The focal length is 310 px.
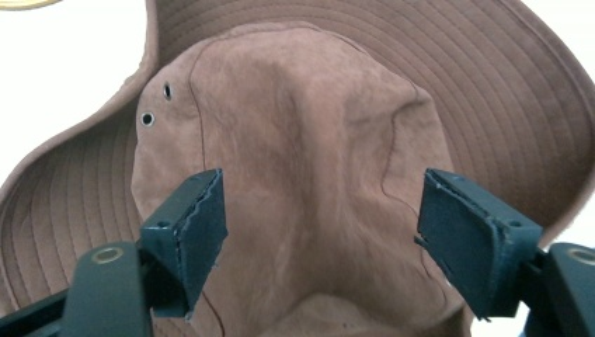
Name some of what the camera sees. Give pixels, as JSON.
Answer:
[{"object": "crown", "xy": [302, 141]}]

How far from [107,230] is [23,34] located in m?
0.15

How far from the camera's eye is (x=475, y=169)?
0.714 ft

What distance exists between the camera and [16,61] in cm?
21.3

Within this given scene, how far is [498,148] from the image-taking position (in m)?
0.22

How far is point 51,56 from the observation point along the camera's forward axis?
0.703 ft

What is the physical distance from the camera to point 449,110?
0.722ft

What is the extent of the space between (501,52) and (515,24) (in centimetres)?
2.4

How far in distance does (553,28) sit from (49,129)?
1.245 ft

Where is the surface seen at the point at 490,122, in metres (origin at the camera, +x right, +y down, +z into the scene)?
(0.141, -0.034, 0.220)

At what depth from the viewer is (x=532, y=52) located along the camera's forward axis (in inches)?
8.77

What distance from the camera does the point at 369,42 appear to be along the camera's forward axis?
8.81 inches

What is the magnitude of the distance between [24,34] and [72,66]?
0.133 ft

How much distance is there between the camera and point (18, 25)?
215 millimetres

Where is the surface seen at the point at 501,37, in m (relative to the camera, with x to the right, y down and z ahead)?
(0.153, -0.098, 0.225)
